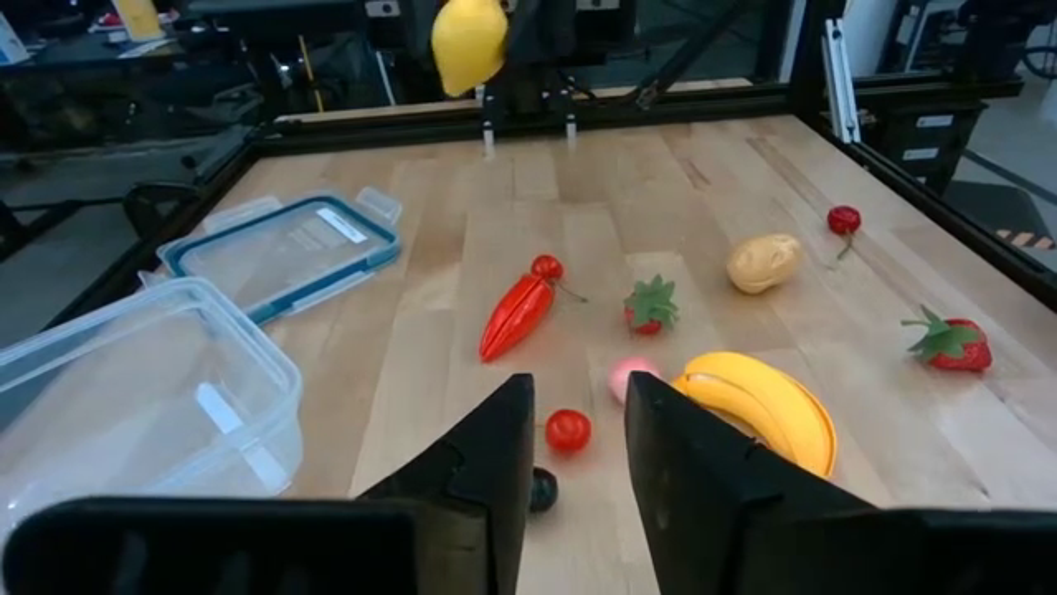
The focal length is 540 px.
Determine the physical width of the red cherry near <567, 422>. Answer: The red cherry near <567, 422> measures 1.0 inches across.
